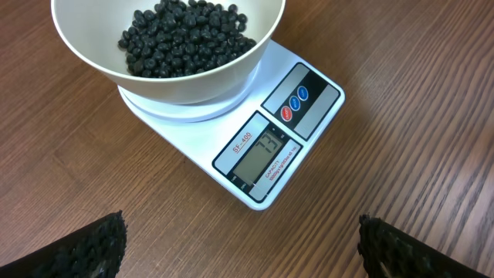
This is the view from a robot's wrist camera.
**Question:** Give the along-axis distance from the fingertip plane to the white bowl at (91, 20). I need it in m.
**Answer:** ~0.159 m.

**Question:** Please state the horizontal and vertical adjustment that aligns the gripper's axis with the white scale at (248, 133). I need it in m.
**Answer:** Right by 0.001 m; down by 0.024 m.

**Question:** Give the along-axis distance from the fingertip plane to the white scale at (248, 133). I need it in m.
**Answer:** ~0.139 m.

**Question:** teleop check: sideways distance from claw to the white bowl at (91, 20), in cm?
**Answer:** Left by 13.0 cm.

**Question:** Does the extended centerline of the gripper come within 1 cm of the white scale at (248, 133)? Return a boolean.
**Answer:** False

